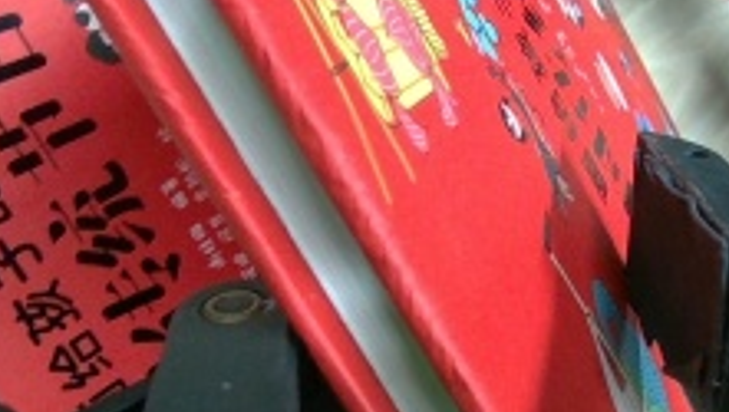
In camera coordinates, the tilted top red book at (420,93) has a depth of 7.6 cm.
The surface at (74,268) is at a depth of 14.8 cm.
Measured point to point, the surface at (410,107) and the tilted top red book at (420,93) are 0.4 cm apart.
